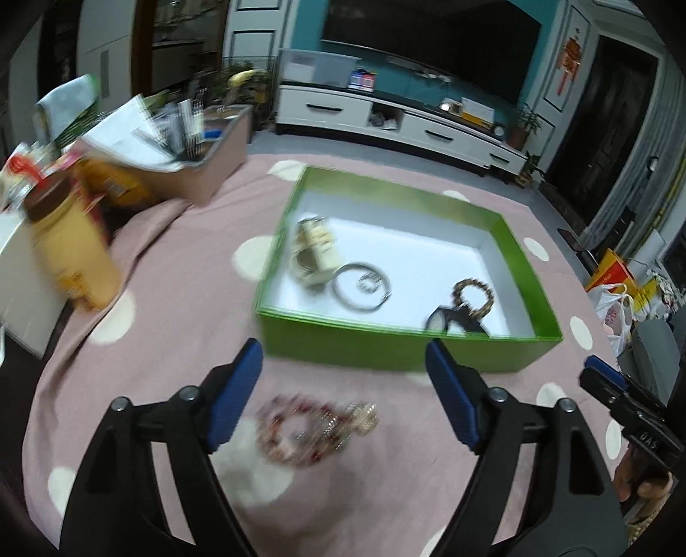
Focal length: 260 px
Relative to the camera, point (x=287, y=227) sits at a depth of 9.2 in.
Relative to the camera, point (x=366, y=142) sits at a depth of 67.6 in.
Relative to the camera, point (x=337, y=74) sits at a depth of 52.5 in.
